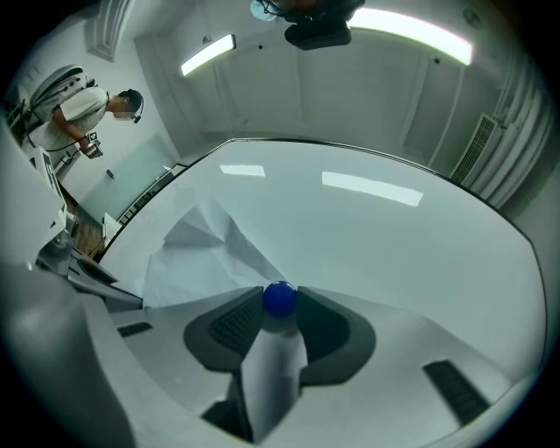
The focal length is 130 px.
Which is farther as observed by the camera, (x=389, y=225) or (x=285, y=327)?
(x=389, y=225)

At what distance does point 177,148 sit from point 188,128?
0.534 m

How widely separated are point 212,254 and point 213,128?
3.567 metres

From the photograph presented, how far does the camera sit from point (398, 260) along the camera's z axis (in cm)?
9.4

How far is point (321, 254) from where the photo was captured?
0.370 ft

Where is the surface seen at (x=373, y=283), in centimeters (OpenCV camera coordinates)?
(7.5, 5.0, 8.8)

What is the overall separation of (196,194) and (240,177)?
8.6 cm

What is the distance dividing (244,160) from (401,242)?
0.992 feet

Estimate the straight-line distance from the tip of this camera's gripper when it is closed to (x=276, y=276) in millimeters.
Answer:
12

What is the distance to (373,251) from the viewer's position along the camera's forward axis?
0.105 metres

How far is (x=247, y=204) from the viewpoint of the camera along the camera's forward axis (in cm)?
17.2

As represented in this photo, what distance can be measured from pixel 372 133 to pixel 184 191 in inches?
79.86

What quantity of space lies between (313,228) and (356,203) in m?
0.066

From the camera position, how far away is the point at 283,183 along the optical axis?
0.190m

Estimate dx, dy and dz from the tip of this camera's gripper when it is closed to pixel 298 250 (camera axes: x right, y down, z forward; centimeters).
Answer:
(2.4, -2.7, 1.2)

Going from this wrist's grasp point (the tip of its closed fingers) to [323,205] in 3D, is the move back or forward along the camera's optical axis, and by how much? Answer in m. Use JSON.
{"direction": "forward", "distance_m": 0.044}

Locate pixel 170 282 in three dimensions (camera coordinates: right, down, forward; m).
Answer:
(-0.127, 0.070, 0.119)

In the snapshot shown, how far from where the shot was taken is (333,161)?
0.216m

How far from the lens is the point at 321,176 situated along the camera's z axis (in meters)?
0.190

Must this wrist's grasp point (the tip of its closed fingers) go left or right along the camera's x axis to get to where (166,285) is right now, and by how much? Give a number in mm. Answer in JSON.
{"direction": "left", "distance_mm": 125}

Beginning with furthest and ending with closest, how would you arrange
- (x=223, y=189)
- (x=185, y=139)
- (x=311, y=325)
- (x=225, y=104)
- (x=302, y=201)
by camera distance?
(x=185, y=139)
(x=225, y=104)
(x=223, y=189)
(x=302, y=201)
(x=311, y=325)

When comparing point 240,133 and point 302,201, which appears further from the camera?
point 240,133

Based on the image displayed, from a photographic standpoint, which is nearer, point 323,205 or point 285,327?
point 285,327

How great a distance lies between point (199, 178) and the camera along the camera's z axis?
254mm

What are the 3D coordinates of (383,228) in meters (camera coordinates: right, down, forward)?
(0.109, 0.007, 0.117)

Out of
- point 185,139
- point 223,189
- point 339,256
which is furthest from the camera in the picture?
point 185,139

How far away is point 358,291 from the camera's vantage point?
87 millimetres
